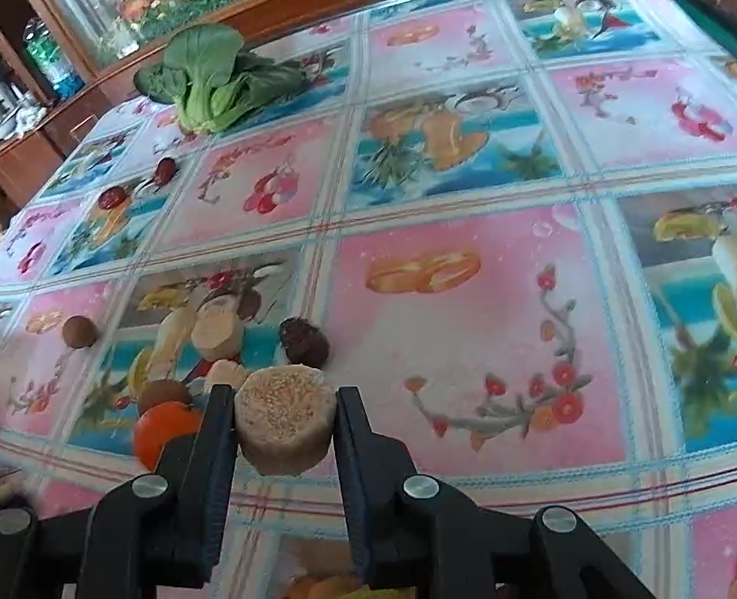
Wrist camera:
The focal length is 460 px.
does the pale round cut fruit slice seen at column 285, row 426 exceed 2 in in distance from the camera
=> Yep.
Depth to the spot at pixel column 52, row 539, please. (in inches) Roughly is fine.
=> 2 in, roughly.
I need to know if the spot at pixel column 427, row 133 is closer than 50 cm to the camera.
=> Yep.
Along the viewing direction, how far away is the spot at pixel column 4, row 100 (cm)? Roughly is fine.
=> It's roughly 123 cm from the lens.
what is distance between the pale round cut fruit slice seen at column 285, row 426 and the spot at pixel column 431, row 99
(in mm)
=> Around 280 mm.
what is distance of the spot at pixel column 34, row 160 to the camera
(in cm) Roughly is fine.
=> I'd estimate 121 cm.
